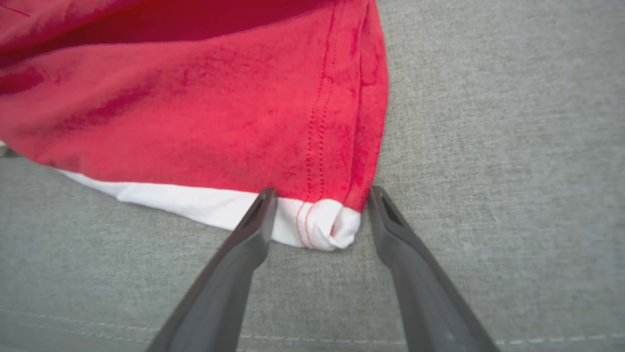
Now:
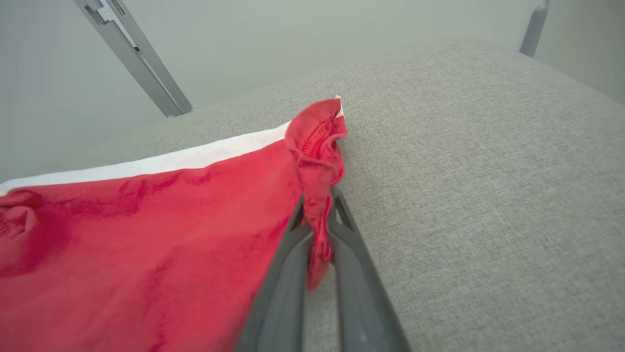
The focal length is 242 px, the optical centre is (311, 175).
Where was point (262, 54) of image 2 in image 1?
out of view
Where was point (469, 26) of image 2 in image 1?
out of view
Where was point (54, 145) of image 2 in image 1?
out of view
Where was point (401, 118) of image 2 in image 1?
out of view
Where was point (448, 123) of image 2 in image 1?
out of view
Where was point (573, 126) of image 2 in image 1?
out of view
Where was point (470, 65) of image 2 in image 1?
out of view
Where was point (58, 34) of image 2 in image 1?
out of view
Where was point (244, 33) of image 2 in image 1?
out of view
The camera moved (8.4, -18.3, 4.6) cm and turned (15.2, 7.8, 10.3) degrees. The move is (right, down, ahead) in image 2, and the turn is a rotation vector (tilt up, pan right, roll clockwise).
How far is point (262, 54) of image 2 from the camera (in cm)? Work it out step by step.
Same point in image 1: out of view, so can't triangulate
Estimated depth ≈ 56.0 cm
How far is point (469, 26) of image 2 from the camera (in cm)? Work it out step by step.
Same point in image 1: out of view, so can't triangulate
Estimated depth ≈ 59.5 cm
